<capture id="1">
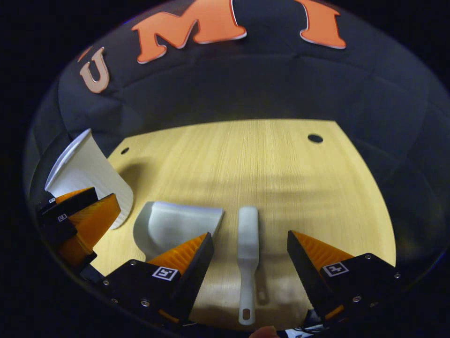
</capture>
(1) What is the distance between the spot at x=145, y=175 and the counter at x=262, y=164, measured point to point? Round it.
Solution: 0.33 meters
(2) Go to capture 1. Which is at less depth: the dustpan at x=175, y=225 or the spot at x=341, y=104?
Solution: The dustpan at x=175, y=225
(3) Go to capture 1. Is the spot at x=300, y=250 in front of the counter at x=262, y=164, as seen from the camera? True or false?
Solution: True
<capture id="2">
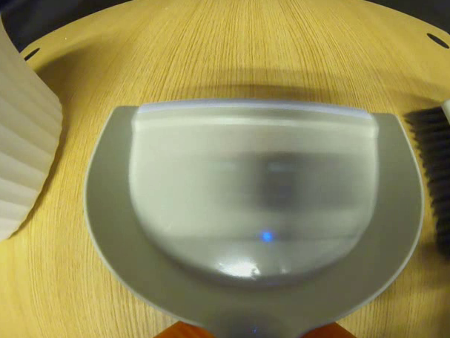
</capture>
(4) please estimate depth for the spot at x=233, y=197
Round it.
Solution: 0.14 meters
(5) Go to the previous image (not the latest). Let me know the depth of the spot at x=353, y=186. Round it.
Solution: 0.26 meters
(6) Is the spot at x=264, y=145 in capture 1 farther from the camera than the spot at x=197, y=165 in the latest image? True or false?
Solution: True
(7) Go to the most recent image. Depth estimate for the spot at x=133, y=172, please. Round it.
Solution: 0.15 meters
